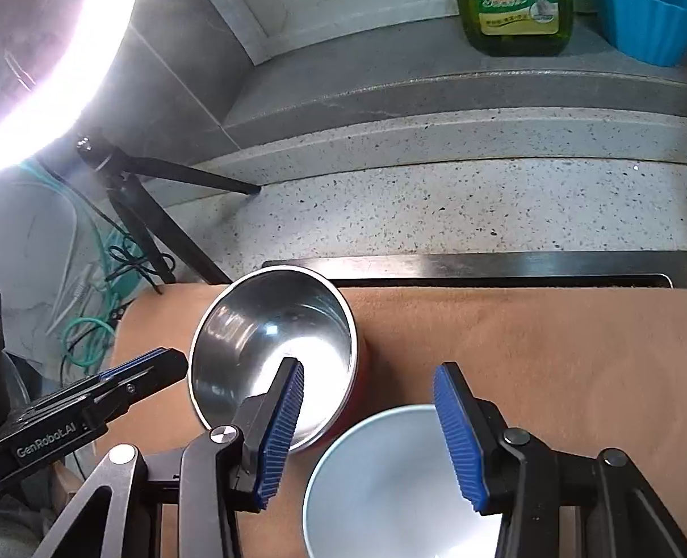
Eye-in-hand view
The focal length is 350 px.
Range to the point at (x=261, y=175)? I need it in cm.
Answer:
The camera is 36.2cm from the point at (x=261, y=175).
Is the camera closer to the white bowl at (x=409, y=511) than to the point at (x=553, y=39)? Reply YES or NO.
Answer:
YES
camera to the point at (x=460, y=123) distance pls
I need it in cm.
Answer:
The camera is 25.0cm from the point at (x=460, y=123).
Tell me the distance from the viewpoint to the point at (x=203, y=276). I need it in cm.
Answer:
I'd estimate 28.7cm.
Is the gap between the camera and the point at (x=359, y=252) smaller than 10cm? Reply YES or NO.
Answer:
NO
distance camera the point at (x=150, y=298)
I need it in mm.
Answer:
Approximately 333mm.
